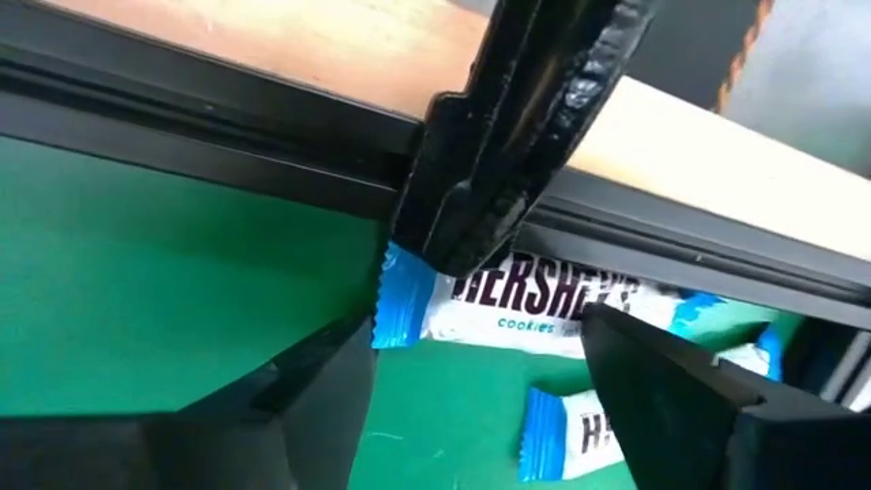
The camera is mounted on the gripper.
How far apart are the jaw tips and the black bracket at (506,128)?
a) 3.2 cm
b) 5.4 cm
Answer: b
